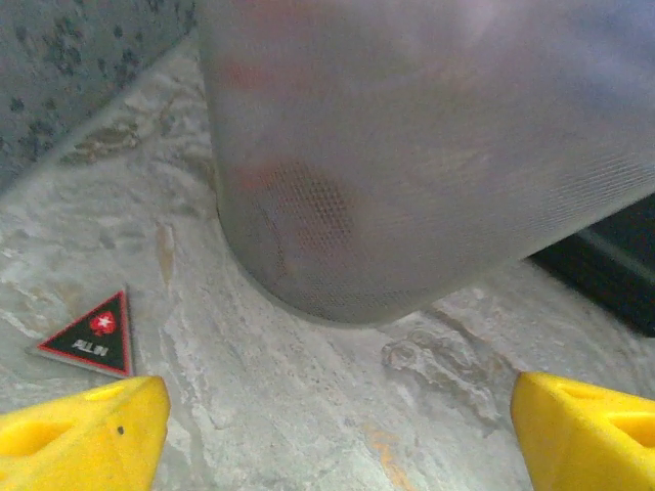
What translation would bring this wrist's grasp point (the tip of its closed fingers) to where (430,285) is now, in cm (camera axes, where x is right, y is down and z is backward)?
(5.1, -1.4, -12.0)

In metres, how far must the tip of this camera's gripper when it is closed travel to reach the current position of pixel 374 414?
0.216

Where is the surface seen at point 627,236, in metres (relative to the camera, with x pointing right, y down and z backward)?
(0.251, -0.008, -0.337)

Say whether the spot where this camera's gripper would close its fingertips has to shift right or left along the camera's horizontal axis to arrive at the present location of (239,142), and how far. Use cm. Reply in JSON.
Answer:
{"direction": "left", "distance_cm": 4.2}

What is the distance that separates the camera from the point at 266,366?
286mm

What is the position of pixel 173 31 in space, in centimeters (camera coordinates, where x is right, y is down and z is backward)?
(-17.0, -23.0, -42.6)

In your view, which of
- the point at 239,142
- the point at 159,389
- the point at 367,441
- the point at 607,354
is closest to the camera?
the point at 159,389

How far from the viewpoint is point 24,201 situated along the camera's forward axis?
295mm

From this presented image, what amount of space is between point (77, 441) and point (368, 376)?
255mm

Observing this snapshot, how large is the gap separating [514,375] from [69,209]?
0.375 m

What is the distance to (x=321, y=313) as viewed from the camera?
0.284 metres

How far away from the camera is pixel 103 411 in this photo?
0.072 meters

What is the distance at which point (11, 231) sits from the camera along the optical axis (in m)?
0.283

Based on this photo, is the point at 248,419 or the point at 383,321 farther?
the point at 383,321

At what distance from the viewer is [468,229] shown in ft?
0.510

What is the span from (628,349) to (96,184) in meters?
0.486

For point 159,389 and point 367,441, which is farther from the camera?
point 367,441

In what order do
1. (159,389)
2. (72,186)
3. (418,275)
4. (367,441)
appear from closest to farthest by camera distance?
1. (159,389)
2. (418,275)
3. (367,441)
4. (72,186)

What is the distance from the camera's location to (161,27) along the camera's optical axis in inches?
16.08

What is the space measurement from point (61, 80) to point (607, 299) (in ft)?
1.675

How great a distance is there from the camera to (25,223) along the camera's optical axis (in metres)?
0.288

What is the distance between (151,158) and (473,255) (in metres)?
0.278

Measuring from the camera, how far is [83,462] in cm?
6.5

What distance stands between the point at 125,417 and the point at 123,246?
0.253 m

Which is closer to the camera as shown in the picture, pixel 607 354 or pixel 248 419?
pixel 248 419

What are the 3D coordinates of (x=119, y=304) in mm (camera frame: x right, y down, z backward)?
(-146, 40, -274)

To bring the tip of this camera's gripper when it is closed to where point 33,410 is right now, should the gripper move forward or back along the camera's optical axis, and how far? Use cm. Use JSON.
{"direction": "back", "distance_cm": 2.0}
